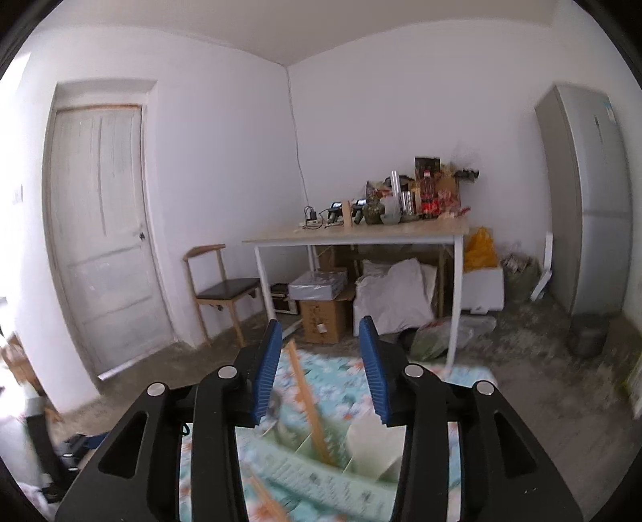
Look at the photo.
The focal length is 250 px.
Q: When you look at this picture and think about how far things are from the camera, which would you say is nearer, the spot @ x=313, y=478 or the spot at pixel x=174, y=255?
A: spot @ x=313, y=478
Q: closer to camera: the spot at pixel x=212, y=229 or the spot at pixel x=444, y=328?
A: spot at pixel x=444, y=328
Q: Depth estimate for the spot at pixel x=304, y=268, please. [metres]
A: 2.61
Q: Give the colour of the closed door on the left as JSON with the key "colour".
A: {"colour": "white"}
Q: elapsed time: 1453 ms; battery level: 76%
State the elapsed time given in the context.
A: 1453 ms
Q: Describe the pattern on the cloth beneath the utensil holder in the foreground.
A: The cloth has a floral pattern on a light blue background.
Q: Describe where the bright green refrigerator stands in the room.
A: The refrigerator is actually grey, not bright green, and it stands against the wall on the right.
Q: Straight-line distance, the spot @ x=313, y=478 to the spot at pixel x=444, y=328, in metres?
A: 1.14
